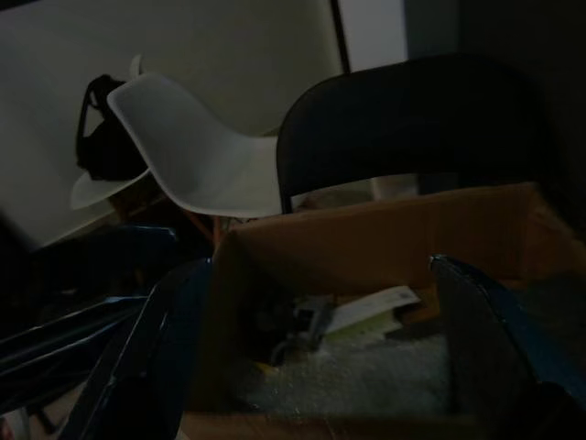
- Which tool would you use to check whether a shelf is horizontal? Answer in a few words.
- A spirit level.
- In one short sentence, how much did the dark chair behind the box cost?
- I can't tell what the chair cost from a photo.
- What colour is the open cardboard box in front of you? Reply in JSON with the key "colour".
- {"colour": "brown"}
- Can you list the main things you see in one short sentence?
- I see an open box with bubble wrap and other items in it, a dark chair back, light-coloured chairs, a black item on one of them, and my gripper's fingers.
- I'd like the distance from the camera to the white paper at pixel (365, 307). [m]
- 0.532 metres
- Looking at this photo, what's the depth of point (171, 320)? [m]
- 0.076 metres
